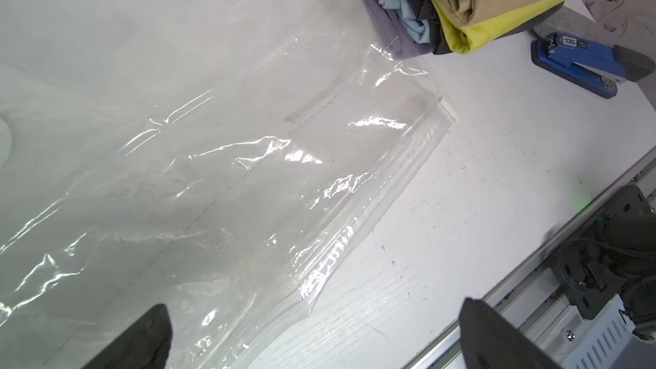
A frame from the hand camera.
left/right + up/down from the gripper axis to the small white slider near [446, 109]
15.2 centimeters right; 3.3 centimeters down

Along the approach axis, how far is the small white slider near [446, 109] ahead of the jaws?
approximately 27.4 centimeters

